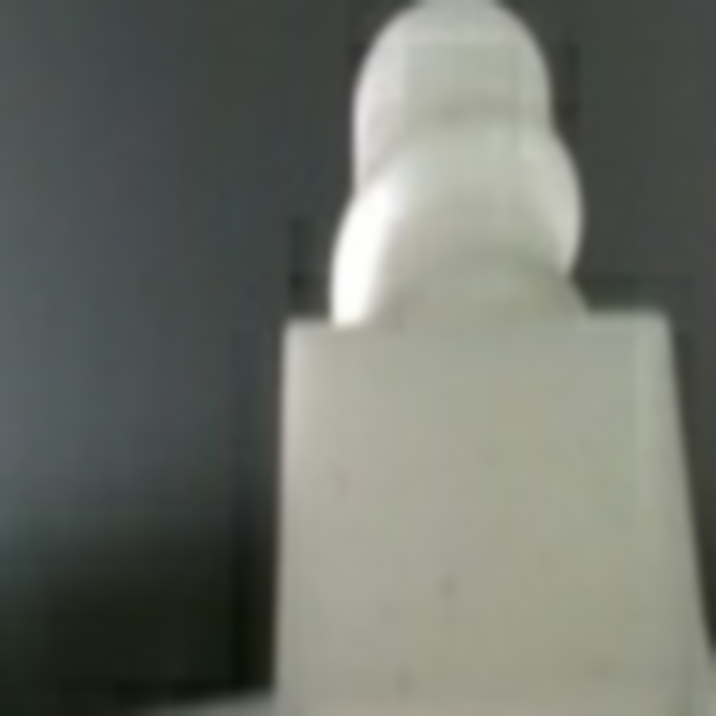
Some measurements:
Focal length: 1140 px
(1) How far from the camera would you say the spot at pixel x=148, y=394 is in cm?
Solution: approx. 19.6 centimeters
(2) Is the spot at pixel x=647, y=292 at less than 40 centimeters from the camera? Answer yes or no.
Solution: yes
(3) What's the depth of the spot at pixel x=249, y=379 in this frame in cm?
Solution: approx. 19.6 centimeters
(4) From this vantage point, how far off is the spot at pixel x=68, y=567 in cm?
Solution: approx. 20.3 centimeters
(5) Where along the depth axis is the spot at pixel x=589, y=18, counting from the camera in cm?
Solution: approx. 18.4 centimeters
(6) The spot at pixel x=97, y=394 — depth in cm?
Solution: approx. 19.5 centimeters
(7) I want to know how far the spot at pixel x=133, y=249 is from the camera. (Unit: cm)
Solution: approx. 18.9 centimeters
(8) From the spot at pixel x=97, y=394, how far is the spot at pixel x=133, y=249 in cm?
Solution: approx. 1.6 centimeters
